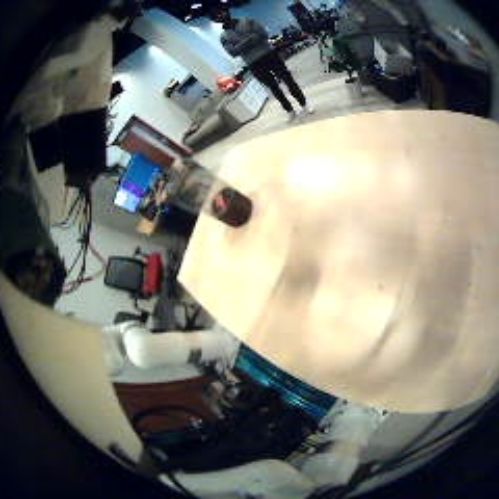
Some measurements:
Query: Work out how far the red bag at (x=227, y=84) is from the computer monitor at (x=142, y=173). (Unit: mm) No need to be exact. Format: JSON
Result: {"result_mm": 2133}
